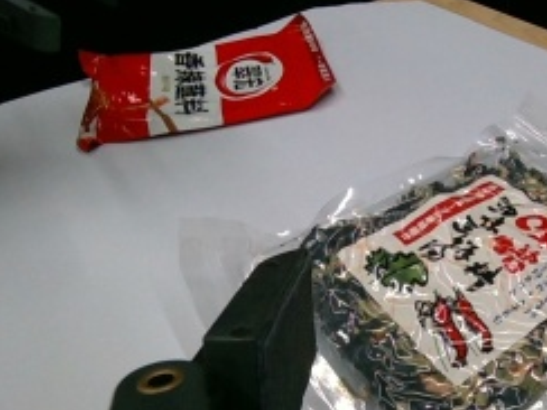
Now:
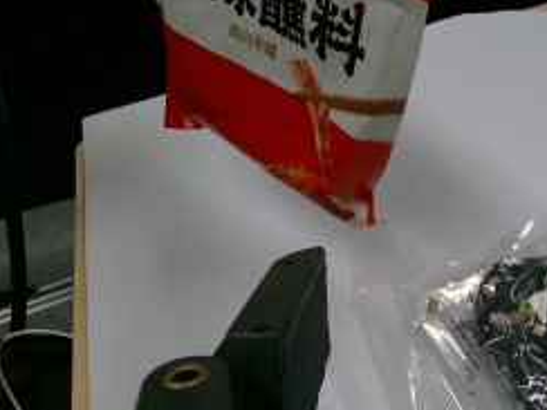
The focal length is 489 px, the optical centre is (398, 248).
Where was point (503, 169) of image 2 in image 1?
[335, 149]
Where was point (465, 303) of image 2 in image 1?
hidden
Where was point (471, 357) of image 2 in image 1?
hidden
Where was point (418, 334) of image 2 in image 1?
hidden
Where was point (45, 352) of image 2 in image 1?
out of view
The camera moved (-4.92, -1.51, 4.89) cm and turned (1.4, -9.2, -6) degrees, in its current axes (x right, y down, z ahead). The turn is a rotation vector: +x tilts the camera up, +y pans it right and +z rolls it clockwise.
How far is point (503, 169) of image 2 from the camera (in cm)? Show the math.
Same point in image 1: (335, 149)
Lens distortion: small
With the camera's turn undone = (335, 149) rotated by (-1.4, 9.2, 6) degrees = (424, 160)
Shift in x = 424 − 503 = -79 px
Pixels from centre = 424 − 398 = 26 px
Depth = (focal length × move right − pixels from centre × move ahead) / shift = (489 × (-4.92) − 26 × 4.89) / (-79) = (-2405.88 − 127.14) / (-79) = -2533.02 / (-79) = 32.1 cm
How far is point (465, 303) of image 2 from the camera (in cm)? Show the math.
Same point in image 1: hidden, so can't triangulate
Depth by eye ≈ 22.8 cm
